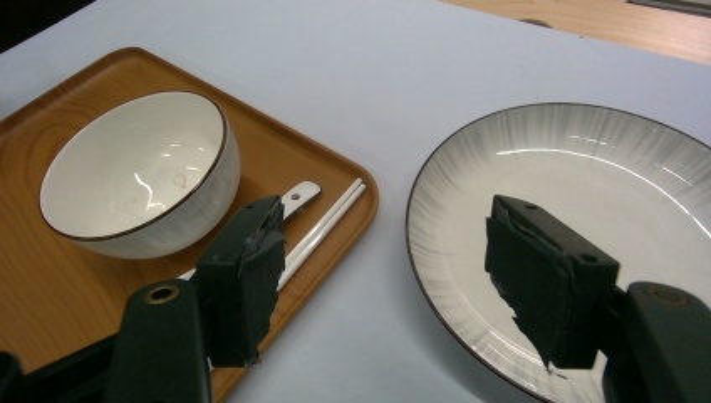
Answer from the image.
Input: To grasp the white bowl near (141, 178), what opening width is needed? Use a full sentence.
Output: A grasp on the white bowl near (141, 178) requires a jaw opening of about 11.0 cm.
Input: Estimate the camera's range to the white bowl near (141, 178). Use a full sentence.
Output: Looking through the camera, the white bowl near (141, 178) is about 26.1 cm away.
